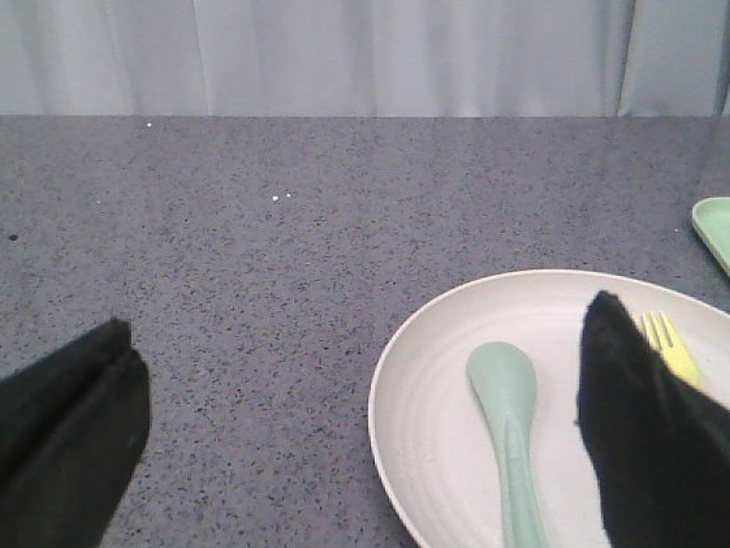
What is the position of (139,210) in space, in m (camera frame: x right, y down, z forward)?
(-0.188, -0.054, 0.537)

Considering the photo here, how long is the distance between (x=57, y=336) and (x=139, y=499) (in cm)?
14.5

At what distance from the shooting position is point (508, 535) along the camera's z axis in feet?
0.928

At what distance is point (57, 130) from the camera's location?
0.677m

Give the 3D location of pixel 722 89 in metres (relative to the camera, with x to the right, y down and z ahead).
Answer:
(0.375, -0.194, 0.655)

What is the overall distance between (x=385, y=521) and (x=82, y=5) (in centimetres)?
58.4

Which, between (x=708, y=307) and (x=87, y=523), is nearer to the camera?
(x=87, y=523)

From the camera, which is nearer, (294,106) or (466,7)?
(466,7)

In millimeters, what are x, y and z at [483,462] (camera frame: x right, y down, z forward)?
(59, 93, 323)

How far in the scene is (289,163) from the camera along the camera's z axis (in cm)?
60.4

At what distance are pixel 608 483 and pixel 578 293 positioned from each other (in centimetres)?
31.8

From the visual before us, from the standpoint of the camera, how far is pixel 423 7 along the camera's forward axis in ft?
2.054

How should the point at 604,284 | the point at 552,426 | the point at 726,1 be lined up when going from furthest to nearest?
the point at 726,1 > the point at 604,284 > the point at 552,426

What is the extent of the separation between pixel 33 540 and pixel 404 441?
262 mm

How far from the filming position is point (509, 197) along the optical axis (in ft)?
1.772

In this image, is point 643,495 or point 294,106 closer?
point 643,495

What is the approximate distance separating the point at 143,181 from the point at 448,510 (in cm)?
41.3

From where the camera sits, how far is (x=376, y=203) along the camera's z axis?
1.757 ft

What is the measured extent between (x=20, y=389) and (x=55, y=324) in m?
0.378

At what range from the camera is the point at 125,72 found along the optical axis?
67.5 centimetres

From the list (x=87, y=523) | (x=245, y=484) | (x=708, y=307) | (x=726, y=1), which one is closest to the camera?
(x=87, y=523)

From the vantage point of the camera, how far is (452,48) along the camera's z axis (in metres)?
0.649

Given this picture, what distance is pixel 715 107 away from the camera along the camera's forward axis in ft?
2.191
